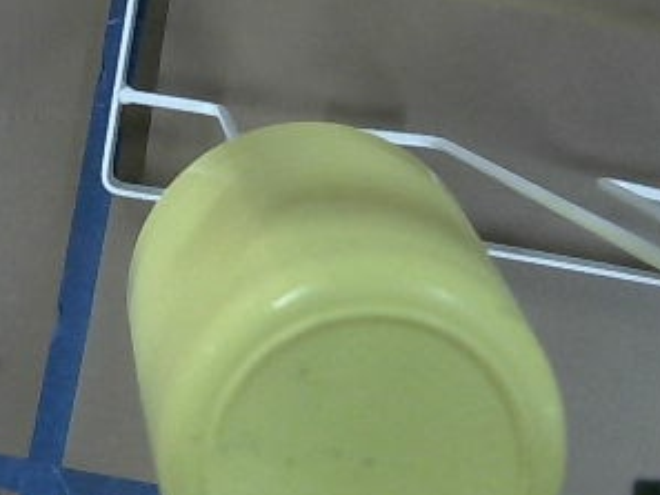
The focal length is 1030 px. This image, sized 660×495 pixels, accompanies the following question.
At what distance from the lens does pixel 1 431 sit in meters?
0.30

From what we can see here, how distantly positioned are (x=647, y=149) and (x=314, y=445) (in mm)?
196

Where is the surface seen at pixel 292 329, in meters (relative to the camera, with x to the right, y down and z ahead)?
(-0.005, 0.011, 0.140)

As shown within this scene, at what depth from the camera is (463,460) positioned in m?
0.15

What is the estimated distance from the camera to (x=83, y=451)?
1.007ft

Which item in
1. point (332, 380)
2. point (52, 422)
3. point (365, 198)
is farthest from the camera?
point (52, 422)

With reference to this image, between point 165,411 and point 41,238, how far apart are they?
0.16 meters

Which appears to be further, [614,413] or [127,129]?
[614,413]

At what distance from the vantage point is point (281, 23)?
286 millimetres

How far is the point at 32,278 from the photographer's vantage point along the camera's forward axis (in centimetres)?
29.4

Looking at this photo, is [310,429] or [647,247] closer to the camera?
[310,429]

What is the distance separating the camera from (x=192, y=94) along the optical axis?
0.944ft

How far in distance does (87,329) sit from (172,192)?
0.10 meters

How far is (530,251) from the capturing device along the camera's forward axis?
30.7 centimetres

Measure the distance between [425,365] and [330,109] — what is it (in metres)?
0.16

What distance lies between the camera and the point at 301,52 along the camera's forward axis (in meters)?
0.29

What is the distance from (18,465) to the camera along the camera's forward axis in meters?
0.30

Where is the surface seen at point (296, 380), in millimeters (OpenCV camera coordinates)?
(-5, 18, 142)

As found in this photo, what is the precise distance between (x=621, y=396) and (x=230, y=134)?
0.461ft

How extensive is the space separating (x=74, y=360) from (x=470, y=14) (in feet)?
0.50

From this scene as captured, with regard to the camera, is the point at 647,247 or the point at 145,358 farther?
the point at 647,247

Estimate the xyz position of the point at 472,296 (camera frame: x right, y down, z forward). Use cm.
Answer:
(1.9, 0.6, 14.5)

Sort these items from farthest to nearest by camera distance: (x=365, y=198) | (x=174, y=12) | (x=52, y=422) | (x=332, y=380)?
(x=52, y=422), (x=174, y=12), (x=365, y=198), (x=332, y=380)
